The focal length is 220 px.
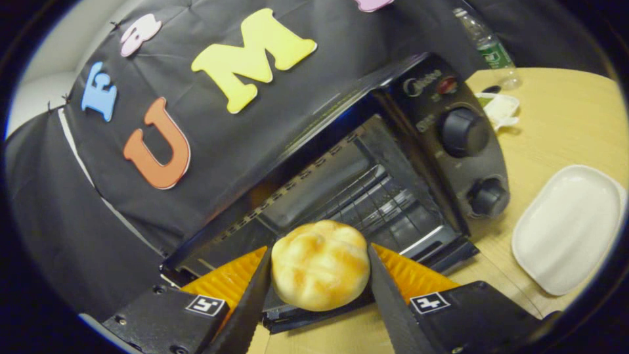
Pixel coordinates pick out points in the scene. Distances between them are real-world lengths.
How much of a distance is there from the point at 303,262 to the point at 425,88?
0.14m

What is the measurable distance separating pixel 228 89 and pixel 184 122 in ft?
0.66

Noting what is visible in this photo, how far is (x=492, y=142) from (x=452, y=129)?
5.8 cm

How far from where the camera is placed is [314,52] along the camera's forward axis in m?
0.51

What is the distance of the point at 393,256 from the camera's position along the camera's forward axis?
4.88 inches

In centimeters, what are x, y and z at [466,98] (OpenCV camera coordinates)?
(10.5, -5.9, 10.5)

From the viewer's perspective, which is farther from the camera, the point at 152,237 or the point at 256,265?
the point at 152,237

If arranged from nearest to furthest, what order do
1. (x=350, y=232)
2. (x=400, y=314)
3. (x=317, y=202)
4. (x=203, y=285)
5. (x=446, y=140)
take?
(x=400, y=314), (x=203, y=285), (x=446, y=140), (x=350, y=232), (x=317, y=202)

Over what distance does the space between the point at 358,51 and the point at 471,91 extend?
0.53m

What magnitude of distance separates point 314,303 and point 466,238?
0.548 ft

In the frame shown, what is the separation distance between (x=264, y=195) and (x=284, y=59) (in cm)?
56.6

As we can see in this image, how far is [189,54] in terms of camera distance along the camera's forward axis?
506mm

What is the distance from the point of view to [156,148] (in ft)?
1.92

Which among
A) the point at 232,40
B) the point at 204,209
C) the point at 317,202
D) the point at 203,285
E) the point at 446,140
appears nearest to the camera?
the point at 203,285

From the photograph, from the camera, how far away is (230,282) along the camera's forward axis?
0.310ft

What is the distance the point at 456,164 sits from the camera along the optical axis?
0.415 feet

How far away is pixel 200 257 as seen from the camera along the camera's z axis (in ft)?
0.57

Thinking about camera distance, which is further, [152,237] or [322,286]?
[152,237]

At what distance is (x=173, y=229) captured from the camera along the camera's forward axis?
66.9cm

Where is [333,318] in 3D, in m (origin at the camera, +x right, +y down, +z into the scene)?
(0.023, 0.204, 0.206)

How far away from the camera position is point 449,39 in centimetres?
45.9

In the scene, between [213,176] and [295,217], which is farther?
[213,176]

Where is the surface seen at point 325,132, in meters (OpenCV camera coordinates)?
(0.006, -0.028, 0.114)
